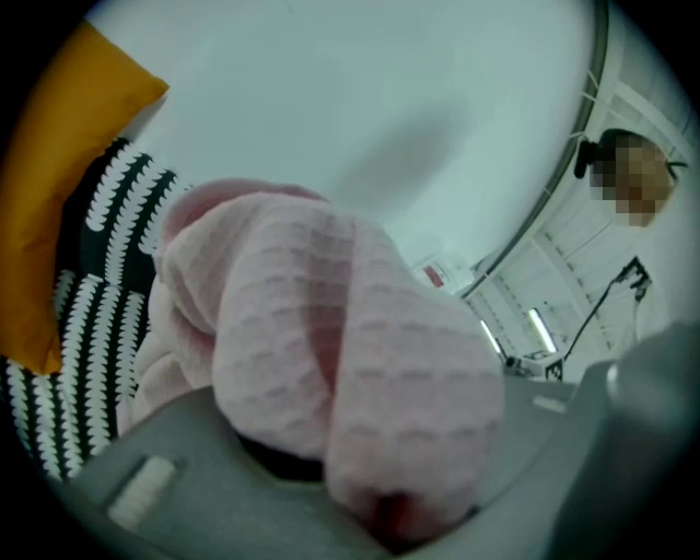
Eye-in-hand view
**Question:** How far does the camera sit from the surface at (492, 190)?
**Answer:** 838 millimeters

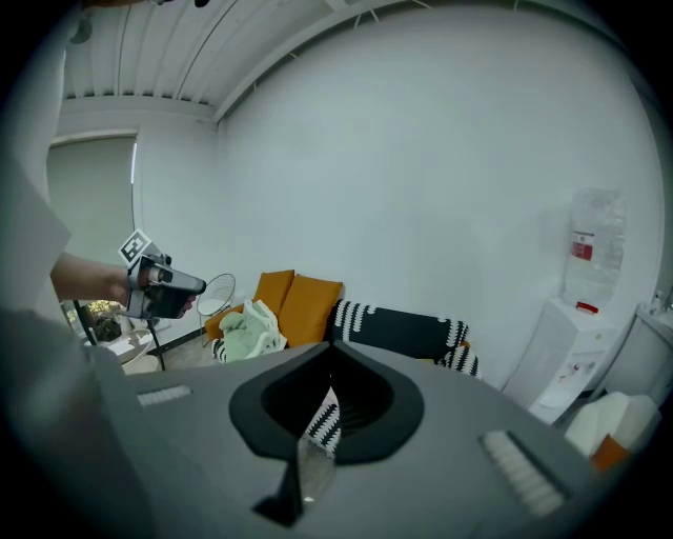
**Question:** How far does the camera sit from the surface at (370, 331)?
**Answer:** 1060 millimeters

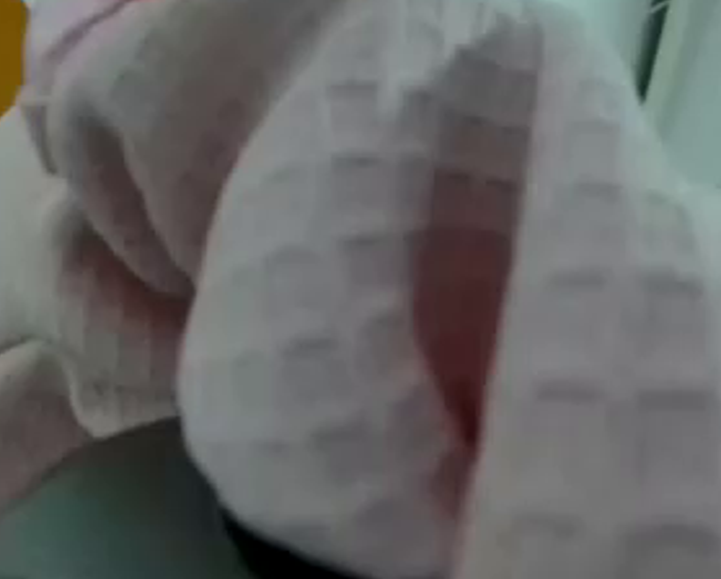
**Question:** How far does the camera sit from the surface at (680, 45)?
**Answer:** 1299 millimeters

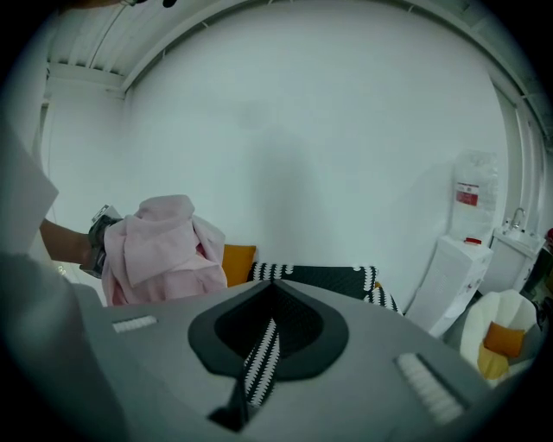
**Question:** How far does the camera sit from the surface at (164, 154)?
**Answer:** 937 millimeters

